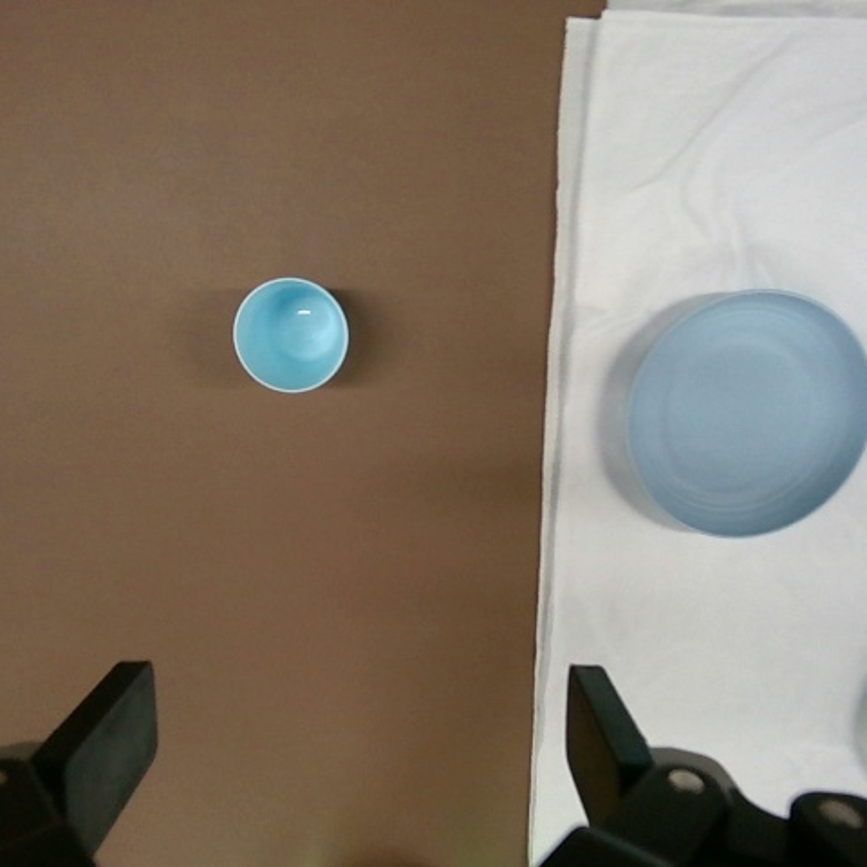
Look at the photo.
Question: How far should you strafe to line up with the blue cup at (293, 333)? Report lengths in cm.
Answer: Roughly 7.7 centimetres left for the blue cup at (293, 333).

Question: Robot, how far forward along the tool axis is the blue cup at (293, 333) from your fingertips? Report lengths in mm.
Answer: Estimated 390 millimetres.

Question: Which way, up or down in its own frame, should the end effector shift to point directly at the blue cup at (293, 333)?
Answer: To aim directly at the blue cup at (293, 333), the end effector must shift, in its own frame, up.

